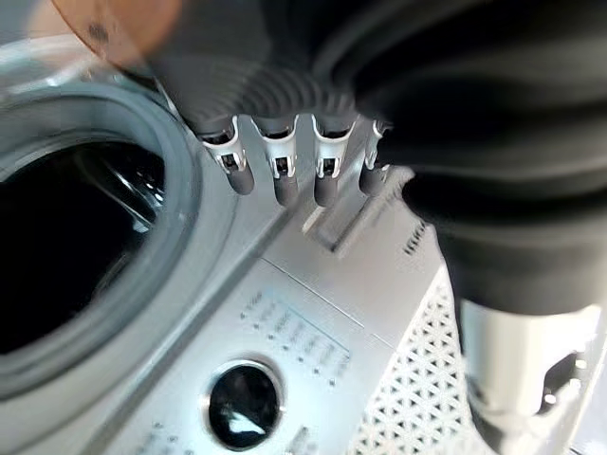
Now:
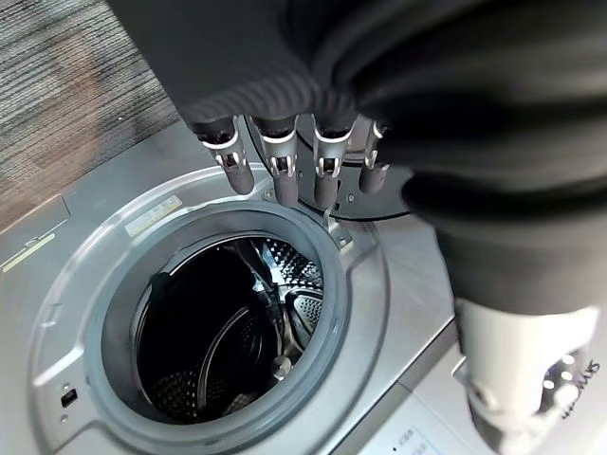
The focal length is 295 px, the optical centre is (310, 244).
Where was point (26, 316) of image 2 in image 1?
out of view
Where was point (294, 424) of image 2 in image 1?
[132, 323]
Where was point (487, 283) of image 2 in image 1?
on the gripper
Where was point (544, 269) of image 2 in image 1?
on the gripper
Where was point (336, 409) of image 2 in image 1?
[183, 296]
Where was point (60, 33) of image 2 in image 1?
out of view
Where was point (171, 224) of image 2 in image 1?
out of view
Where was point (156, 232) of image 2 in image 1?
out of view
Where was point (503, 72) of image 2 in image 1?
on the gripper
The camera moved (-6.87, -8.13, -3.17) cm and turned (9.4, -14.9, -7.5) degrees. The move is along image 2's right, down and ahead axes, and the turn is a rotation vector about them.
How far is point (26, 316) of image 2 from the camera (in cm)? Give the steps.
Match in image 1: out of view, so can't triangulate
Estimated depth ≈ 37.6 cm
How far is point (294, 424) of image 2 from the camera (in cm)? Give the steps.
Match in image 1: (132, 323)
Lens distortion: small
Without the rotation = (132, 323) rotated by (-9.4, 14.9, 7.5) degrees = (207, 347)
Parallax in x = 207 − 294 = -87 px
Pixels from centre = 207 − 310 = -103 px
Depth = (focal length × move right − pixels from centre × move ahead) ÷ parallax = (295 × (-6.87) − (-103) × (-3.17)) ÷ (-87) = (-2026.65 − 326.51) ÷ (-87) = -2353.16 ÷ (-87) = 27.0 cm
